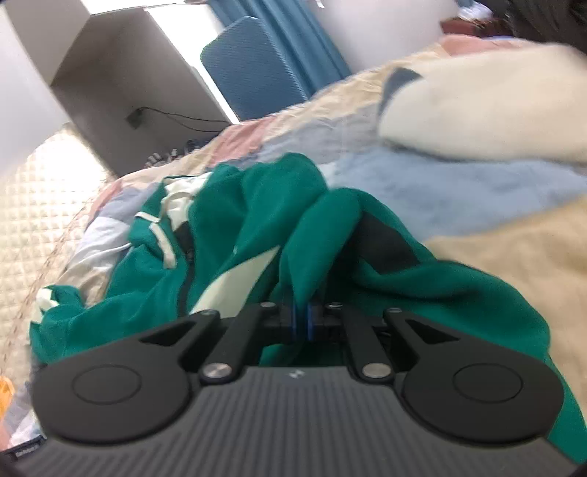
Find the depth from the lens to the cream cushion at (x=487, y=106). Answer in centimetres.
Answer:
~22.2 cm.
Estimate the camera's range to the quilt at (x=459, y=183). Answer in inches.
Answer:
~8.5 in.
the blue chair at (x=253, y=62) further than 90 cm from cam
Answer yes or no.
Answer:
Yes.
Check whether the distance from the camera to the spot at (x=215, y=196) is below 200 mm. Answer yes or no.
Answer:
No.
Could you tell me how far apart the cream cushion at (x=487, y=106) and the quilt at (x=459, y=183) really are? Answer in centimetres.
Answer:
~11.0 cm.
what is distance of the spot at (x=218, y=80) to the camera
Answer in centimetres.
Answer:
~119.5 cm.
